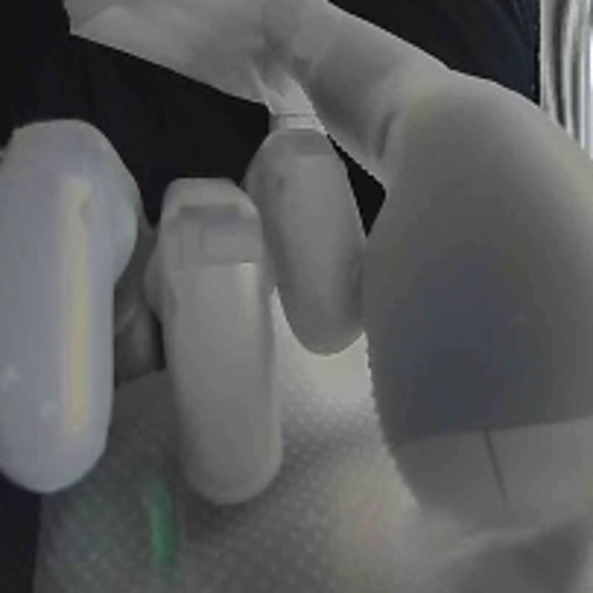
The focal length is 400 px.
What depth does the camera see pixel (33, 27) at (meters)?
That's 0.389 metres.
Range to pixel (509, 48) (meters)?
Roughly 1.048 metres from the viewpoint.
From where this photo was taken, how far away is pixel (80, 56) (meters)?
0.429 metres.
pixel (585, 39) further from lens than pixel (179, 165)
Yes.
Judging from the image, how far is pixel (509, 48) from pixel (80, 56) (meters)?
Around 1.247 metres, point to point.
